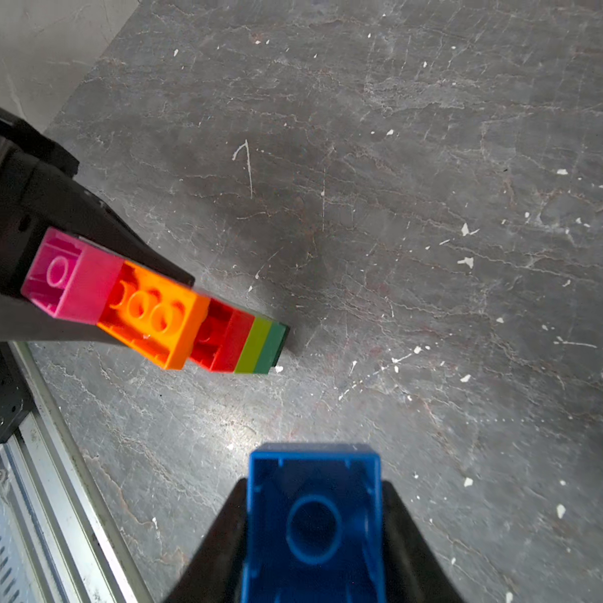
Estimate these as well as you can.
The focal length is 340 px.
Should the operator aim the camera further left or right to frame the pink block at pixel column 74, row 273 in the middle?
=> left
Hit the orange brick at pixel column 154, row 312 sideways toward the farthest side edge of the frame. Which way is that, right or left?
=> right
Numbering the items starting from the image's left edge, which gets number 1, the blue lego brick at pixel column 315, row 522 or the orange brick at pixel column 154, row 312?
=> the orange brick
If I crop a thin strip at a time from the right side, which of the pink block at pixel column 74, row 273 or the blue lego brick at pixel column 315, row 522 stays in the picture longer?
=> the pink block
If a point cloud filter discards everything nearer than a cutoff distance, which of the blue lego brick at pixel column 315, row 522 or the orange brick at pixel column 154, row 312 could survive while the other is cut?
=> the orange brick
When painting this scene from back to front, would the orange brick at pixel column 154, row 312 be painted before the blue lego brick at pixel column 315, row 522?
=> yes
